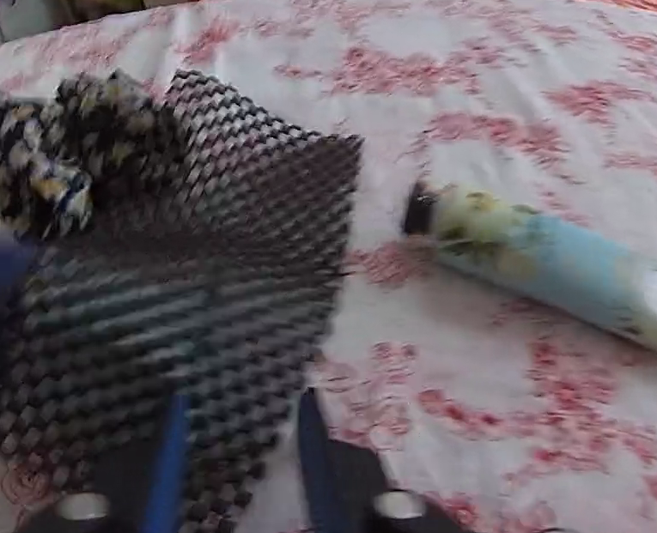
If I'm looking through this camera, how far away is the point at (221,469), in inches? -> Around 4.7 inches.
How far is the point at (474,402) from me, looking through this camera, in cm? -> The depth is 13.5 centimeters.
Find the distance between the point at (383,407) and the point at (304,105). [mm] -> They're about 137 millimeters apart.
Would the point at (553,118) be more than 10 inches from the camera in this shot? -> no
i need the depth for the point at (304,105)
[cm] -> The depth is 21.9 centimeters.
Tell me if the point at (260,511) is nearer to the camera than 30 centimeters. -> yes
